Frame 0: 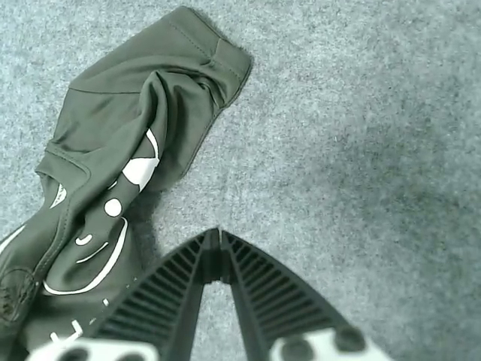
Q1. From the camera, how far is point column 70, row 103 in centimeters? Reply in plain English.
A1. It's about 26.5cm away.

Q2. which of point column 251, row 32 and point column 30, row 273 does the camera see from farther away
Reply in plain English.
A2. Point column 251, row 32 is further.

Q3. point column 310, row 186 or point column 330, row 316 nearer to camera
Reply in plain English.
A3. Point column 330, row 316 is the nearer one.

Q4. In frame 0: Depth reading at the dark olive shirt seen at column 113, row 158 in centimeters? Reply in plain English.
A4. 21.5cm from the camera.

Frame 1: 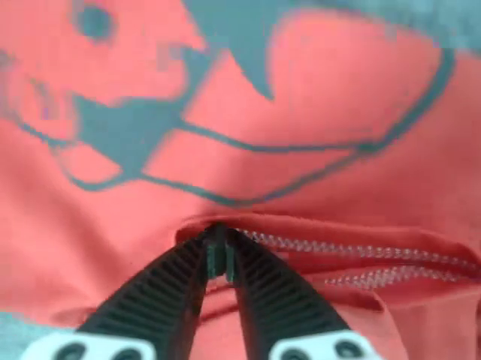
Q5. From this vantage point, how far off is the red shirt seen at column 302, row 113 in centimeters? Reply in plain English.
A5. 9.9cm or so.

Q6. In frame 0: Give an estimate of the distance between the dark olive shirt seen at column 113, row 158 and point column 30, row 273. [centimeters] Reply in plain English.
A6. My estimate is 8.2cm.

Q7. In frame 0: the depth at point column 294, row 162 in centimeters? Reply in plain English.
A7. 24.3cm.

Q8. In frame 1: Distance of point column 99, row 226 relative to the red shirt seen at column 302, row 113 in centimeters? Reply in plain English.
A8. Looks like 8.3cm.

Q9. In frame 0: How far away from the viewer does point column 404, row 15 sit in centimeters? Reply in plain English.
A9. Depth: 24.1cm.

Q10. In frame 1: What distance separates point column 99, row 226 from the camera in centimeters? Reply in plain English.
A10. Maybe 12.5cm.

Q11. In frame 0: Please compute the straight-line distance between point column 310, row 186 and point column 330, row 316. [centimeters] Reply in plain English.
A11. 16.2cm or so.

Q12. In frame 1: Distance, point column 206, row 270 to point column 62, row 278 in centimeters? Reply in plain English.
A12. Around 6.2cm.

